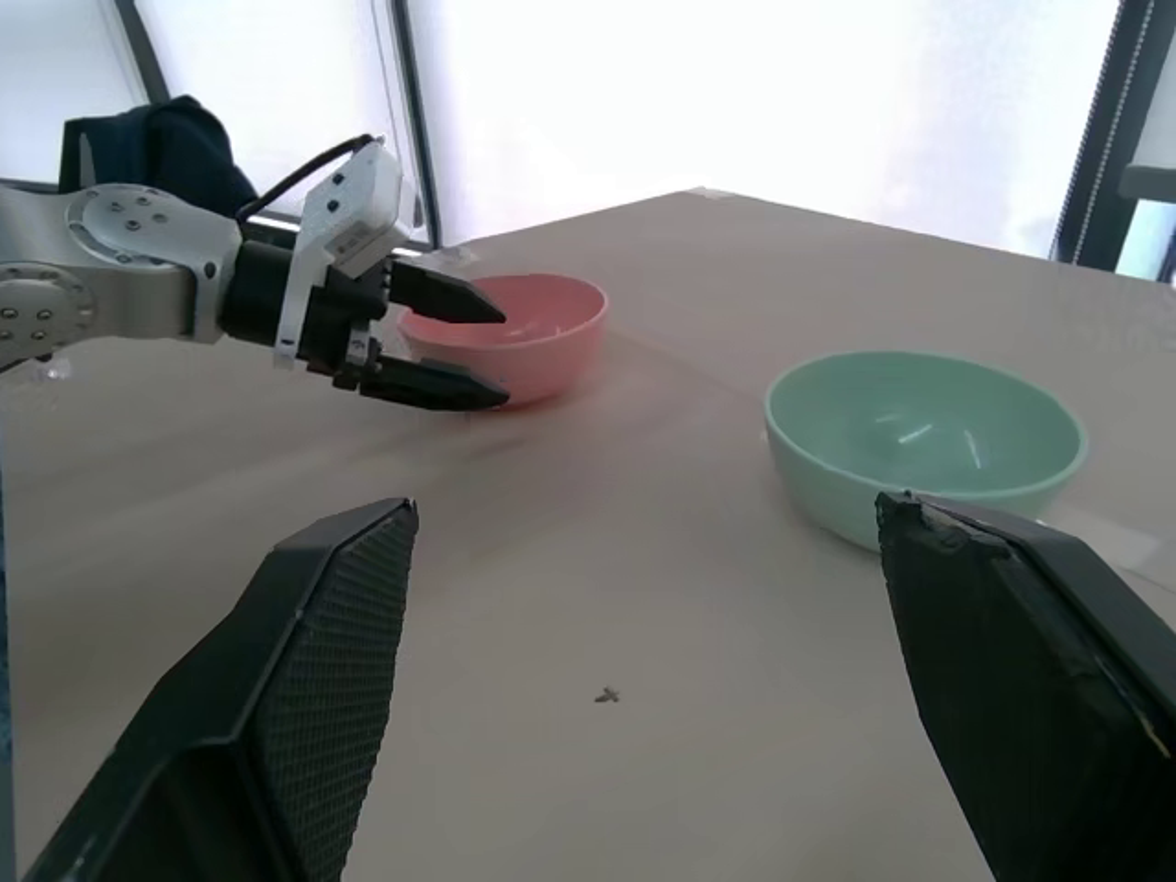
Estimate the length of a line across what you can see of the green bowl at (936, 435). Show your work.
Actual size ≈ 12.6 cm
Edge pixels: (777, 470), (1064, 407)
Apparent size = √((1064 − 777)² + (470 − 407)²) = 294 px
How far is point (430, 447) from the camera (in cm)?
40.4
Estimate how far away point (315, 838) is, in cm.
6.6
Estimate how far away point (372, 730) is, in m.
0.082
